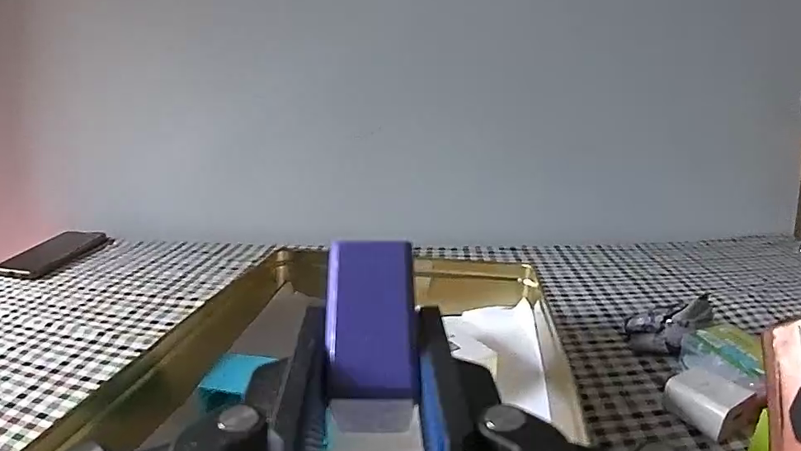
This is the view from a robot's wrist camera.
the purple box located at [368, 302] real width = 1.9 centimetres
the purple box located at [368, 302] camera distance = 10.6 centimetres
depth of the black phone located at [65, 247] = 52.0 centimetres
